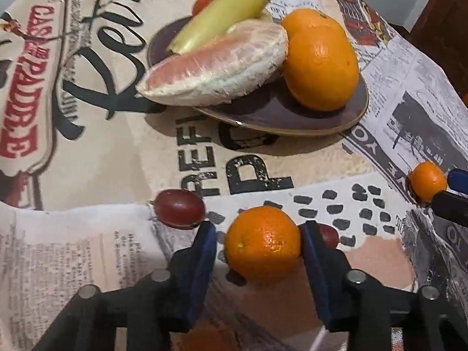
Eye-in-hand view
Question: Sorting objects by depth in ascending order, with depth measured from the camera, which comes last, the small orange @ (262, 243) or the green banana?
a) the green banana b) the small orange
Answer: a

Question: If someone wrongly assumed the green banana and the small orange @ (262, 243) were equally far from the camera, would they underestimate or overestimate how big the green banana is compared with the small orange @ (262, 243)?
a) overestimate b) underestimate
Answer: b

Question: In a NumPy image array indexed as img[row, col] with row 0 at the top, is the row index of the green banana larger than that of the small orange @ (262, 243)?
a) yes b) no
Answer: b

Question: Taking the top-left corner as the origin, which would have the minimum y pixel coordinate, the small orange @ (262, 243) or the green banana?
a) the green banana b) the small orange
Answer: a

